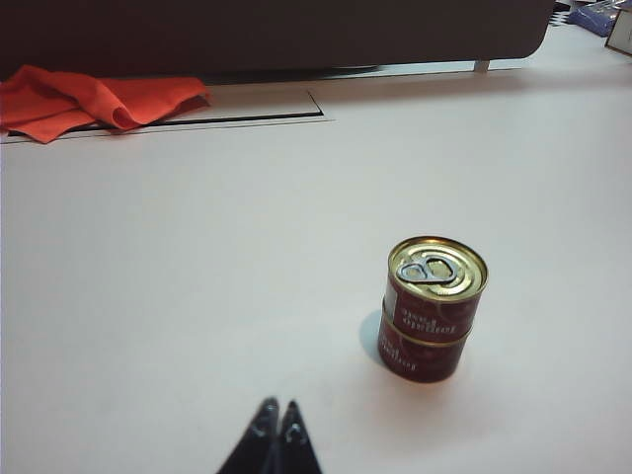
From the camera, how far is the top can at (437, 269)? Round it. 25 centimeters
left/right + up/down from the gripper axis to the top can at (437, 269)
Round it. 7 centimeters to the right, then 6 centimeters down
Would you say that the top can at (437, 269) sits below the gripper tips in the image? no
